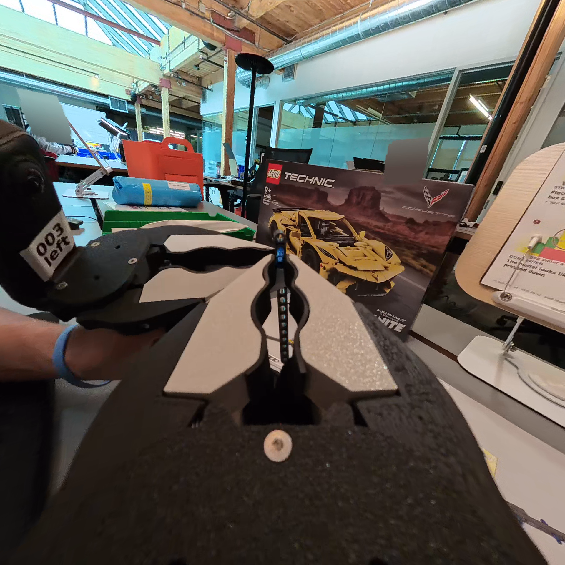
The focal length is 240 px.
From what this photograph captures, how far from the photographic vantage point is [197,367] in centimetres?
7.0

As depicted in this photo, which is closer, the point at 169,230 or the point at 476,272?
the point at 169,230

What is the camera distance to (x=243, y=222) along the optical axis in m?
1.090

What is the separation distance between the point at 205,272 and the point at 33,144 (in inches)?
4.10

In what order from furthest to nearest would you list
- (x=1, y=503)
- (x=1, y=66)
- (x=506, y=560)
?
(x=1, y=66), (x=1, y=503), (x=506, y=560)

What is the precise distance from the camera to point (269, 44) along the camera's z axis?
4520 millimetres

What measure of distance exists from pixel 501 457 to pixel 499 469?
18mm

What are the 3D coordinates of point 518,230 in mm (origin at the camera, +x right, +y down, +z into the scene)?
(330, -73, 331)

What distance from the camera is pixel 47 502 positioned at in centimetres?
17.1

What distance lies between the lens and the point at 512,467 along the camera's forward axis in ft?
0.790

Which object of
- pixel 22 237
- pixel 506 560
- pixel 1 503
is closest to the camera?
pixel 506 560

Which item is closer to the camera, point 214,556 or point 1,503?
point 214,556

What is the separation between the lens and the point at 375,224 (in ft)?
1.327

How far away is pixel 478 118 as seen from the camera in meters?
3.282

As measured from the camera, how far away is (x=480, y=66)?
9.118ft

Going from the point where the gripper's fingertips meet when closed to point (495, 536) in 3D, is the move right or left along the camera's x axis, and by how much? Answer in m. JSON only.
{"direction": "right", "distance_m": 0.036}

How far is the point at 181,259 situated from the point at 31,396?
0.209m

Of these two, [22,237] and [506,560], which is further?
[22,237]

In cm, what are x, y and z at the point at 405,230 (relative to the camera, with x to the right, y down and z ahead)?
(19.6, -8.2, 37.8)

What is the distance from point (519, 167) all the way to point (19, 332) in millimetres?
625

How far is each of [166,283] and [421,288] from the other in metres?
0.377

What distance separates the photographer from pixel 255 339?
0.079m

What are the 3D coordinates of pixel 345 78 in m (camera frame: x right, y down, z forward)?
(1.085, -3.496, 4.055)

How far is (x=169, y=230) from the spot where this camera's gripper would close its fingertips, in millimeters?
99

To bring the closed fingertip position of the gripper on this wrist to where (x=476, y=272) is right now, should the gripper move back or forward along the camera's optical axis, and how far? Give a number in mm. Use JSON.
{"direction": "forward", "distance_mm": 201}

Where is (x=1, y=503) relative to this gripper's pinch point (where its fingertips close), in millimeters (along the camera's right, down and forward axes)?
(-180, 157, 1)

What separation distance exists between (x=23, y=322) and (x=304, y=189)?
44.0 centimetres
